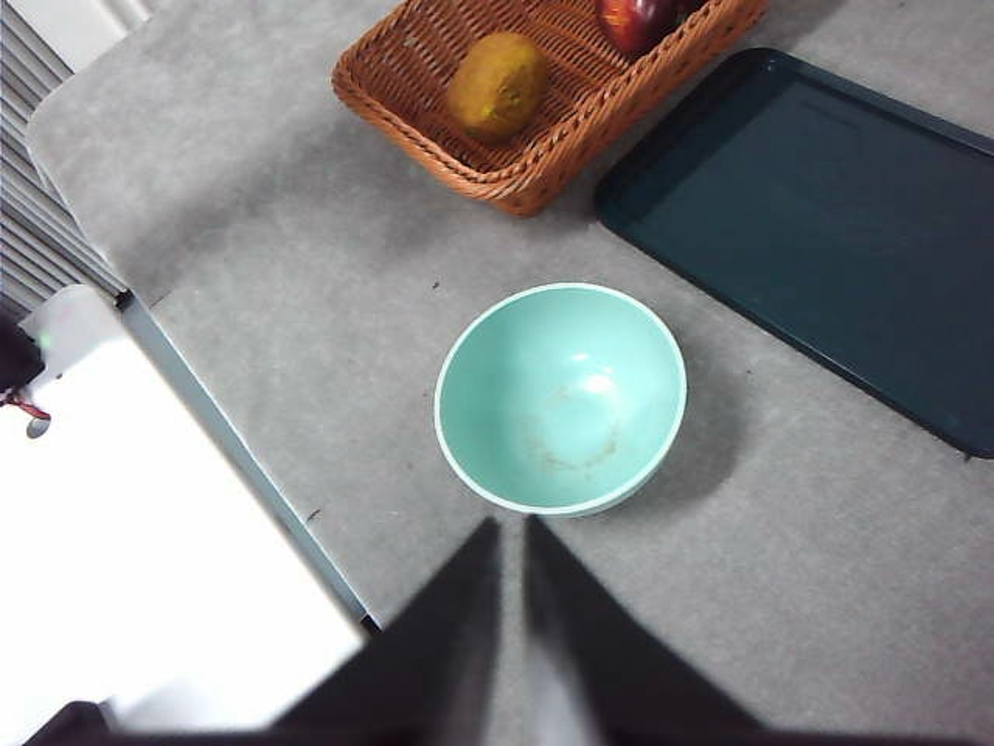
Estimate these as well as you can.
end effector lateral offset to the bowl @ [561, 392] ... Right 28 millimeters
left-right and up-down from the gripper's centerline to the dark tray @ [823, 205] ... Right 176 millimeters and up 15 millimeters
forward gap from the jaw tips along the tool axis to the bowl @ [561, 392] ... 251 millimeters
tool tip to the dark tray @ [823, 205] along axis ... 298 millimeters
